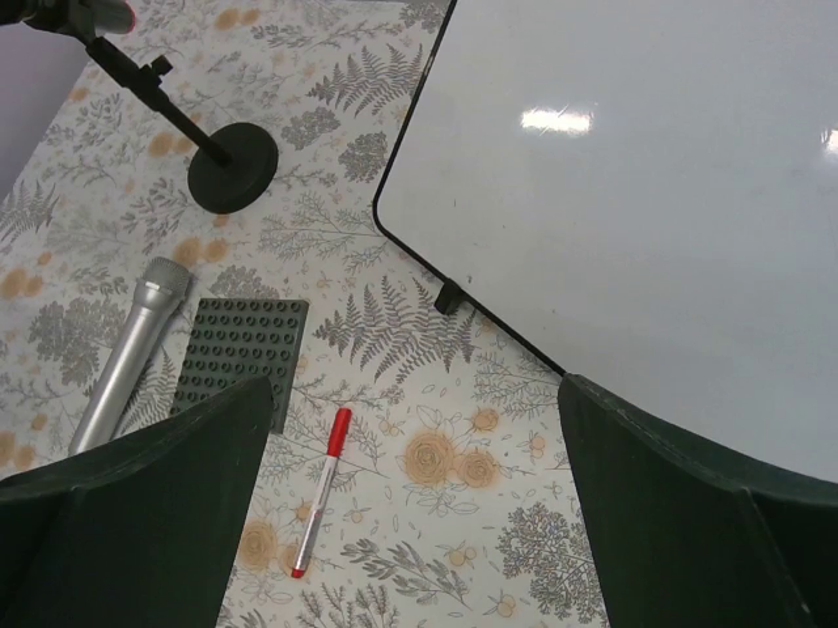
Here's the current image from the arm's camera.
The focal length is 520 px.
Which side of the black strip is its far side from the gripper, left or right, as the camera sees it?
Right.
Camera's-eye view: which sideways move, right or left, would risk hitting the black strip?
Right.
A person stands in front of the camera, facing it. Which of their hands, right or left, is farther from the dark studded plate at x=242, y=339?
Left.
